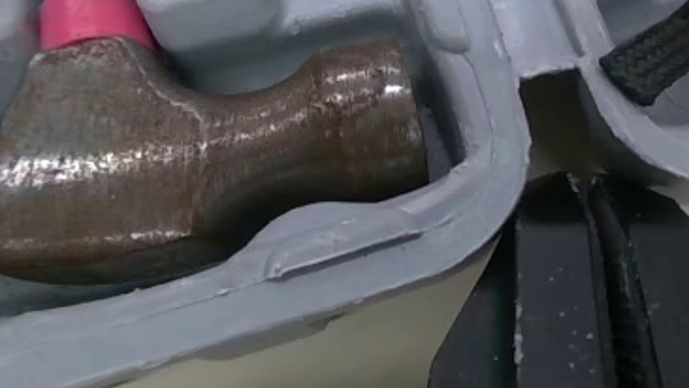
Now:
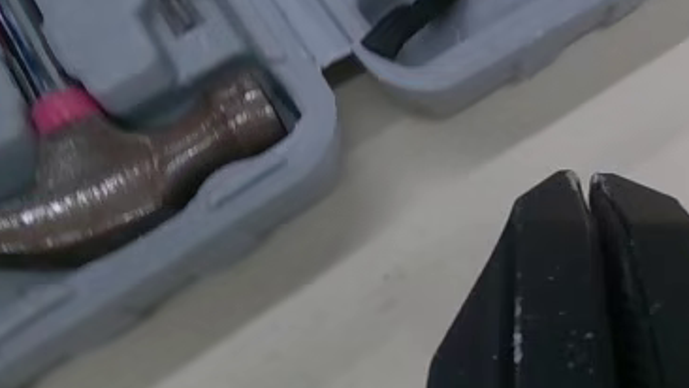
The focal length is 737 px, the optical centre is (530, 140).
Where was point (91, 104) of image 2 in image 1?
[134, 22]
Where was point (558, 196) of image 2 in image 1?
on the gripper
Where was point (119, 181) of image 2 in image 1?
[133, 171]
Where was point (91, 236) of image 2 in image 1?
[58, 255]
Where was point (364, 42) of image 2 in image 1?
[604, 60]
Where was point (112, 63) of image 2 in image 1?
out of view
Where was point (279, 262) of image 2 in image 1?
[345, 360]
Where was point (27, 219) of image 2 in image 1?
out of view
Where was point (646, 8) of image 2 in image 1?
out of view
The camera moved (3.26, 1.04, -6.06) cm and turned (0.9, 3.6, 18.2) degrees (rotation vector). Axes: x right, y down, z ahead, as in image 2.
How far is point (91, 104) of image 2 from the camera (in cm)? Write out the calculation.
Match in image 1: (134, 22)
Lens distortion: small
With the camera's turn undone = (134, 22) rotated by (-0.9, -3.6, -18.2) degrees = (57, 171)
Shift in y = 171 - 104 = 67 px
Pixels from centre = 171 - 140 = 31 px
Depth = (focal length * move down - pixels from centre * move ahead) / shift = (737 * 1.04 - 31 * (-6.06)) / 67 = (766.48 - (-187.86)) / 67 = 954.34 / 67 = 14.2 cm
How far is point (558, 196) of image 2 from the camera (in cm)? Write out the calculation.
Match in image 1: it moves with the camera, so can't triangulate
Depth by eye ~ 8.5 cm
